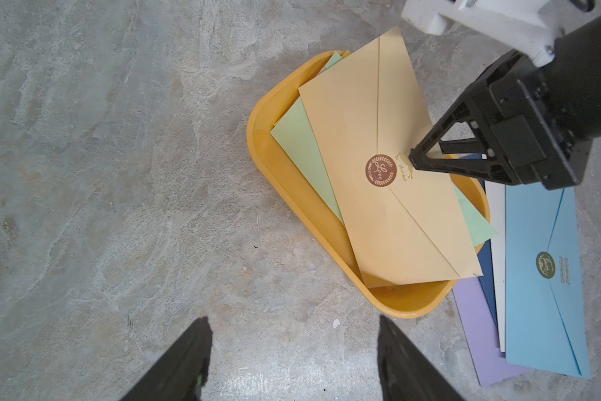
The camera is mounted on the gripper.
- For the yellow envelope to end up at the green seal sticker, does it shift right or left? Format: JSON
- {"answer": "right"}
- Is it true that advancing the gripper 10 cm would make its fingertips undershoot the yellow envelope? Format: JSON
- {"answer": true}
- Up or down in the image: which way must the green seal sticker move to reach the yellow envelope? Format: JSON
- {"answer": "up"}
